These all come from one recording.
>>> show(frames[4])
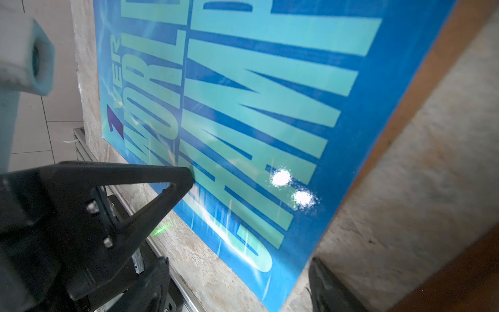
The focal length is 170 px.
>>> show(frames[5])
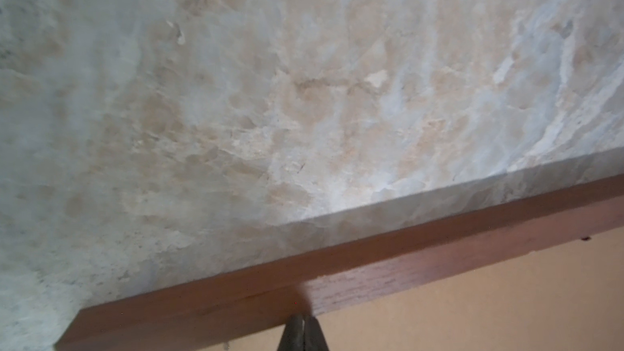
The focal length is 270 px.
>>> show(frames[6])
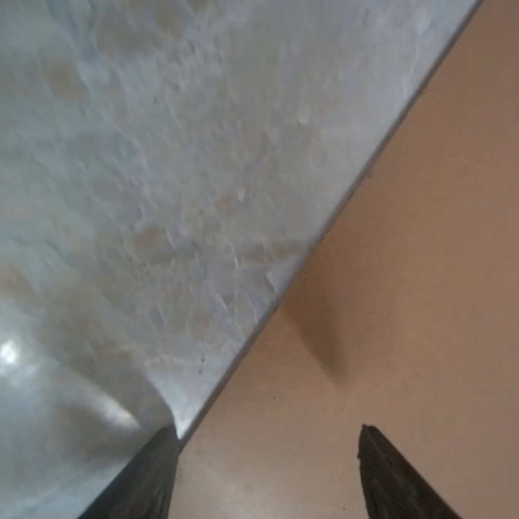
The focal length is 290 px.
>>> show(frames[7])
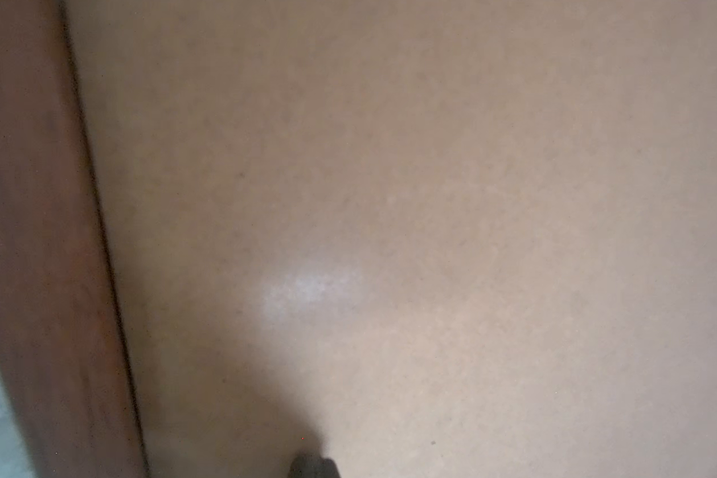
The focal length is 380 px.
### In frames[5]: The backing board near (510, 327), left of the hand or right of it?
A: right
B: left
A: right

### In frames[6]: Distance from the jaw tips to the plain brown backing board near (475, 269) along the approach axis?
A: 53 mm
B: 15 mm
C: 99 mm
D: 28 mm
A: 53 mm

